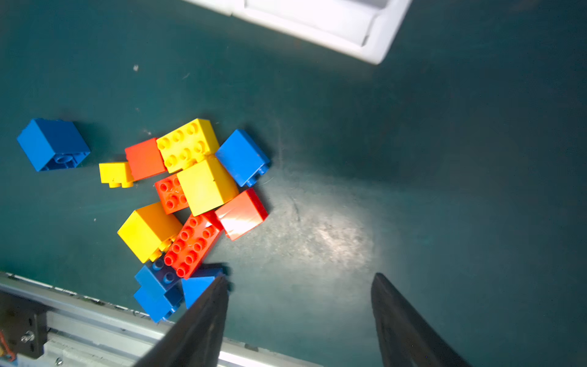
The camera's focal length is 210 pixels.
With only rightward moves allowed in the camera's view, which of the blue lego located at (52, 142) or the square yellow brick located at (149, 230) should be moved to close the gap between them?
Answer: The blue lego
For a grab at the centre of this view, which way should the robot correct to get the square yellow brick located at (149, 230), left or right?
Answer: Left
